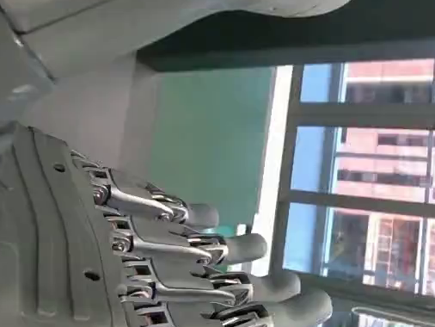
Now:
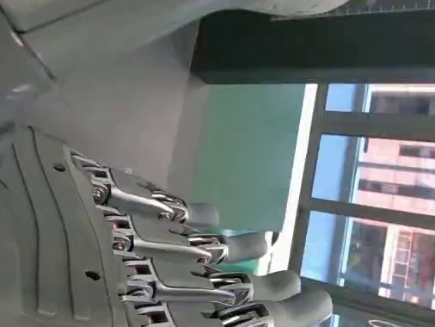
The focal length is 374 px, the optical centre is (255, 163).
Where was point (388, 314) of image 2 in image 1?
[372, 301]
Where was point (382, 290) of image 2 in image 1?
[367, 277]
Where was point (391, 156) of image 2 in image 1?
[369, 145]
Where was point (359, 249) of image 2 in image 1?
[342, 238]
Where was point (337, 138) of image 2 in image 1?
[314, 130]
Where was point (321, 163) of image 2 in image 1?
[300, 155]
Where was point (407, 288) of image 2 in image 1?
[390, 274]
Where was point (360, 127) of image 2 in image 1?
[336, 117]
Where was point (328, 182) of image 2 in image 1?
[307, 174]
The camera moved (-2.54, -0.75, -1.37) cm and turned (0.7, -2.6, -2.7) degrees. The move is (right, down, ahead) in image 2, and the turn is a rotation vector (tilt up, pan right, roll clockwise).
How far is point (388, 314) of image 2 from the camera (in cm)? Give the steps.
Same point in image 1: (372, 301)
Lens distortion: small
Corrected for the turn = (372, 301) rotated by (-0.7, 2.6, 2.7) degrees = (385, 314)
Parallax in x = 385 - 388 = -3 px, too small to triangulate
Depth by eye ≈ 198.0 cm
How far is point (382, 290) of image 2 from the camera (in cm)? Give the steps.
Same point in image 1: (367, 277)
Lens distortion: small
Corrected for the turn = (367, 277) rotated by (-0.7, 2.6, 2.7) degrees = (380, 289)
Parallax in x = 380 - 382 = -2 px, too small to triangulate
Depth by eye ≈ 204.3 cm
